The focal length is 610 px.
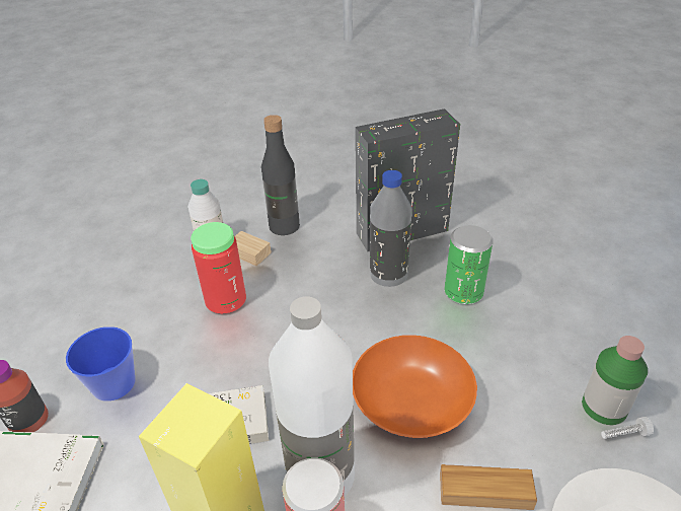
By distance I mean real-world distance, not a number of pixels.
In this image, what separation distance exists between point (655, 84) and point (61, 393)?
5.122ft

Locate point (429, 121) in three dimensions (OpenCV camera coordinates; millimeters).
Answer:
(148, -225, 1018)

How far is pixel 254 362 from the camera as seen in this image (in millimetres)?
934

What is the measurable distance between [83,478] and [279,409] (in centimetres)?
31.8

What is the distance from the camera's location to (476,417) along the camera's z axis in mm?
850

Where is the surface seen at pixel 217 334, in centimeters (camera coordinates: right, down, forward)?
(-19.8, 12.6, 98.0)

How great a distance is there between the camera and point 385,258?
1009 millimetres

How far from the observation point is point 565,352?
3.060ft

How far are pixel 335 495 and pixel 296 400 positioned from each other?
115 millimetres

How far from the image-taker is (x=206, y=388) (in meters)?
0.899

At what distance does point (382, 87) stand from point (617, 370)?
1.061 meters

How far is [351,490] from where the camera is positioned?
2.541 ft

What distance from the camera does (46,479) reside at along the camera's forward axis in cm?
77.3

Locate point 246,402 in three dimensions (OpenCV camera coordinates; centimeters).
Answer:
(-13.1, 20.5, 85.2)

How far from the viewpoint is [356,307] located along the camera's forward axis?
39.99 inches

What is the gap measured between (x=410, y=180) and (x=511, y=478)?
1.671 ft

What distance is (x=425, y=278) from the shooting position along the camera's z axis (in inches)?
41.92

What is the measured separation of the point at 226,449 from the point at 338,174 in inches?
31.54
